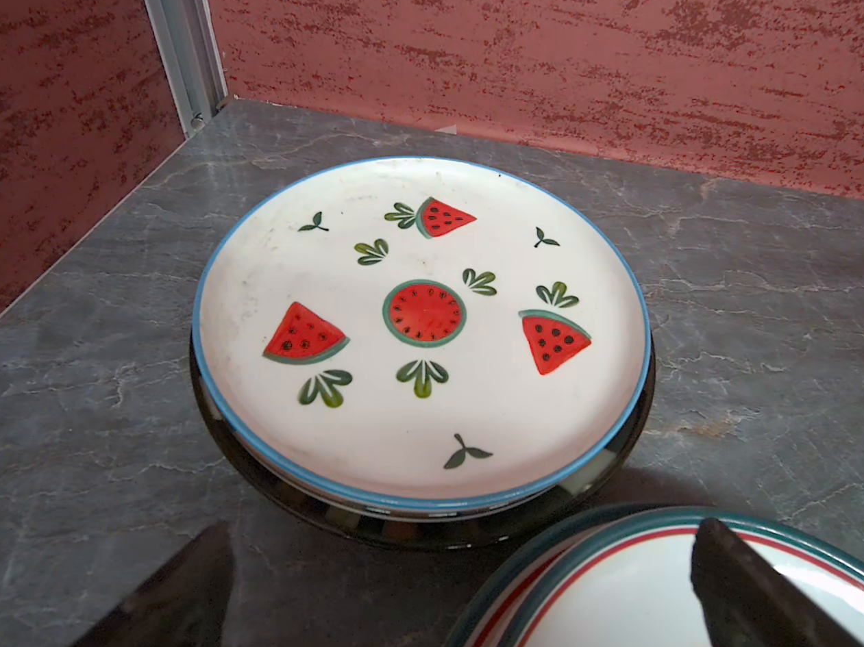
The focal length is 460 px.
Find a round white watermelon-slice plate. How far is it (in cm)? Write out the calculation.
Pixel: (421, 331)
Endpoints: (193, 337), (649, 337)
Span in pixels = 649 − 193 = 456 px
Actual span ≈ 19.4 cm
Distance from the camera = focal length × actual span / span in pixels = 460 × 19.4 / 456 = 19.6 cm
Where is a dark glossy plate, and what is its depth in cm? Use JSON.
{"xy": [428, 533], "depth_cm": 16.1}
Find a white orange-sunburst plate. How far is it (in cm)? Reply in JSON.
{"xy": [629, 609], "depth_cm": 15.3}
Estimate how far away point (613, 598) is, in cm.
15.3
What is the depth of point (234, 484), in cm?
19.0
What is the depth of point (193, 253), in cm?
27.8
